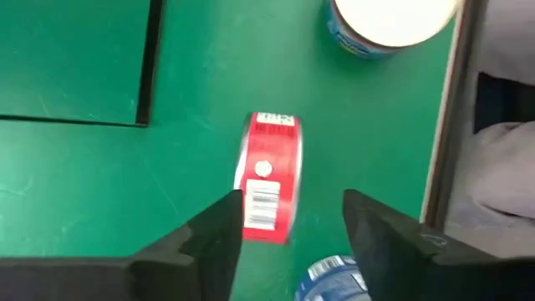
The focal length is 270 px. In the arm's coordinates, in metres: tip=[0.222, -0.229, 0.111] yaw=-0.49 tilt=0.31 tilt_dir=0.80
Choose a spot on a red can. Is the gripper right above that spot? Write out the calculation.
Red can: at (269, 177)
Spot straight below the gripper: (284, 187)
Offset right in the picture ≈ -0.008 m
Offset up in the picture ≈ 0.005 m
Picture right, in the arm's axes = (cos(yaw), sin(yaw)) = (cos(-0.49), sin(-0.49)) = (0.882, -0.471)
Picture up, in the arm's axes = (-sin(yaw), cos(yaw)) = (0.471, 0.882)
Move = offset right * picture right + offset up * picture up = -0.008 * (0.882, -0.471) + 0.005 * (0.471, 0.882) = (-0.005, 0.008) m
Goal = tip + move = (0.222, -0.229) + (-0.005, 0.008) = (0.217, -0.221) m
Length of the move = sqrt((-0.005)^2 + 0.008^2) = 0.009 m
Lined up (within 0.02 m)? 0.009 < 0.02, so yes
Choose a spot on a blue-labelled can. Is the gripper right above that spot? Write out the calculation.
Blue-labelled can: at (334, 280)
Spot straight below the gripper: (284, 187)
Offset right in the picture ≈ 0.043 m
Offset up in the picture ≈ -0.078 m
Picture right, in the arm's axes = (cos(yaw), sin(yaw)) = (cos(-0.49), sin(-0.49)) = (0.882, -0.471)
Picture up, in the arm's axes = (-sin(yaw), cos(yaw)) = (0.471, 0.882)
Move = offset right * picture right + offset up * picture up = 0.043 * (0.882, -0.471) + (-0.078) * (0.471, 0.882) = (0.001, -0.089) m
Goal = tip + move = (0.222, -0.229) + (0.001, -0.089) = (0.223, -0.318) m
Length of the move = sqrt(0.001^2 + (-0.089)^2) = 0.089 m
Lined up (within 0.02 m)? 0.089 >= 0.02, so no
